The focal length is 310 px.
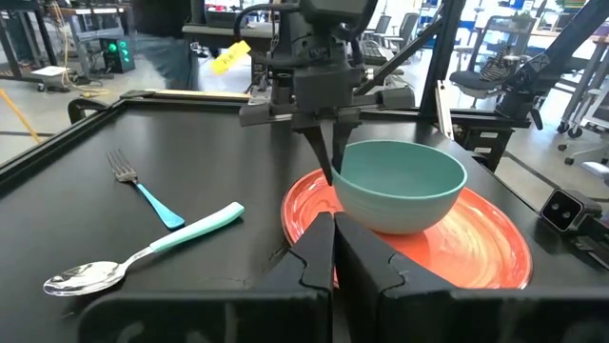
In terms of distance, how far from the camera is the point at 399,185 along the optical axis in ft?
1.34

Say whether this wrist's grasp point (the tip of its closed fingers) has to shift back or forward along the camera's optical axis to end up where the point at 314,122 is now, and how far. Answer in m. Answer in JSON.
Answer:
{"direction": "forward", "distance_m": 0.212}

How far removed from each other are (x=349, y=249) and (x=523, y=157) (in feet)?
10.21

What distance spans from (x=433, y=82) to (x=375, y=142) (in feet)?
1.33

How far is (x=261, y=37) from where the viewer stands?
1.01 meters

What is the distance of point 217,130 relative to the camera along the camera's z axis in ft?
2.02

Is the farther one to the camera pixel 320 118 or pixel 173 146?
pixel 173 146

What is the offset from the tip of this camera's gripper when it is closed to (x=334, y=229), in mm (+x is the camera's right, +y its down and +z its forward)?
(-2, -3, -19)

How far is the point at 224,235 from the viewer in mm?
347

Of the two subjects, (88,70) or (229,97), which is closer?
(229,97)

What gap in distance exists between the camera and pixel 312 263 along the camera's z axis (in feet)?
0.22

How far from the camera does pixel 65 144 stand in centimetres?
51.1

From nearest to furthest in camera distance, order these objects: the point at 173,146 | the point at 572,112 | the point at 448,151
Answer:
the point at 173,146
the point at 448,151
the point at 572,112

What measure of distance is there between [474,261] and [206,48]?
1.10m

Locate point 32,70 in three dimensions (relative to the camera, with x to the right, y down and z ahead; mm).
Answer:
(-3204, -1203, 3567)

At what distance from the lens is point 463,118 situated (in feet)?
2.44

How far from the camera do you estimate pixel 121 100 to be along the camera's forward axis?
69.2 cm

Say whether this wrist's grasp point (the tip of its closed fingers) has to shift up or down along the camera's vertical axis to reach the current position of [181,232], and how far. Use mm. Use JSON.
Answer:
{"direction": "down", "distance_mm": 44}

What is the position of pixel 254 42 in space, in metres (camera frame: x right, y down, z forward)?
(-0.176, -0.441, 1.029)

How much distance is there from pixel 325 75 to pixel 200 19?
100.1 centimetres

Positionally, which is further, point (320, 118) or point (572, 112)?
point (572, 112)

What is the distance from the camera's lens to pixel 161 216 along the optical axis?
0.36 metres

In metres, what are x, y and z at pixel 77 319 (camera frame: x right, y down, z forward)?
(-0.187, 0.119, 0.249)

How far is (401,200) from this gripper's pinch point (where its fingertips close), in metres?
0.19

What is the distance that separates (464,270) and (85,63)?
455.0cm

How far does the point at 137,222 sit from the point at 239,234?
0.12 meters

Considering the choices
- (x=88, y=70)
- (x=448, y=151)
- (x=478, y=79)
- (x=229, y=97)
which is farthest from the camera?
(x=88, y=70)
